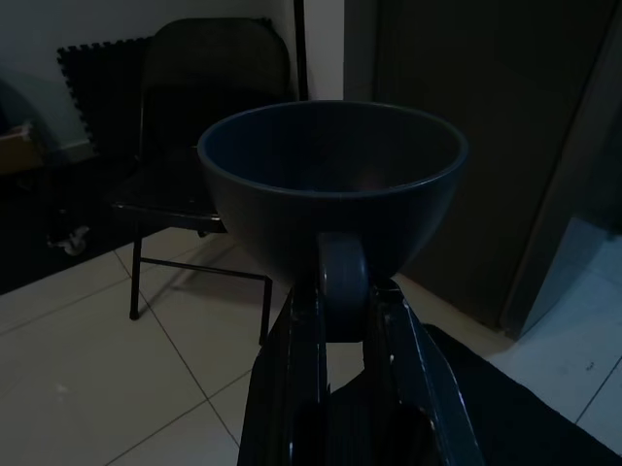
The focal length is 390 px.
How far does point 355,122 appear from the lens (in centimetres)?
17.3

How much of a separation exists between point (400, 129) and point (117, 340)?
3.117 ft

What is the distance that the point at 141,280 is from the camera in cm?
107.8

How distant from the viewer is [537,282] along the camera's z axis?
79.2 centimetres

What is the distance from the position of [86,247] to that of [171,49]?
2.177 ft

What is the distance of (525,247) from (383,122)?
72.8 cm

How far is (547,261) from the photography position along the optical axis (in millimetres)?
758

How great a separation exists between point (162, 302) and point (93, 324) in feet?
0.549

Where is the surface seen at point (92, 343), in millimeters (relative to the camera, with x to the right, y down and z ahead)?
(-515, 258, 908)

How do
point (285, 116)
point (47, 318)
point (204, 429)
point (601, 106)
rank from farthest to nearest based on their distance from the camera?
point (47, 318), point (204, 429), point (601, 106), point (285, 116)

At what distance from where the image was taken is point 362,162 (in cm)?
17.7

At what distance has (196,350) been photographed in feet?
2.940

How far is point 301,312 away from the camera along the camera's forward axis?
7.9 centimetres

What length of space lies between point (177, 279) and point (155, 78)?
1.713 ft

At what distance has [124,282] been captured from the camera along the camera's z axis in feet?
3.504

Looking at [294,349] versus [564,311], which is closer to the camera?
[294,349]

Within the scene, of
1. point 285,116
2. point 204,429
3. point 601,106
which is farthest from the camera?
point 204,429

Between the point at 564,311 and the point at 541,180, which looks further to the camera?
the point at 564,311

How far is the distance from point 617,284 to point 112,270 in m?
1.435

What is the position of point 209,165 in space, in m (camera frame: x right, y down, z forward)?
(-0.028, -0.019, 0.109)

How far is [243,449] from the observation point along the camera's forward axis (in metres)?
0.063

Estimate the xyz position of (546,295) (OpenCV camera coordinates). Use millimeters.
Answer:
(532, 140, 870)

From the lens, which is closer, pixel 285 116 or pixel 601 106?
pixel 285 116
